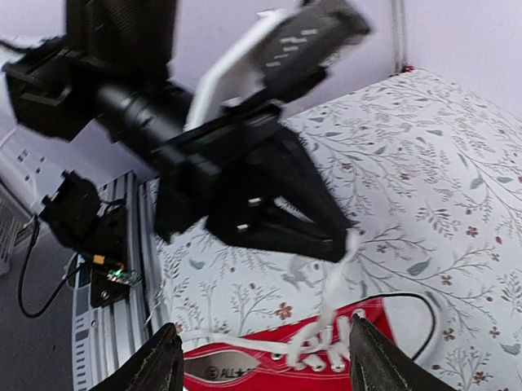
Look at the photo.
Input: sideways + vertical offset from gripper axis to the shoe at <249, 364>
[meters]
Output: left by 0.012 and down by 0.126
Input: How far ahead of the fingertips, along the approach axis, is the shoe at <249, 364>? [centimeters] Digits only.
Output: 6.0
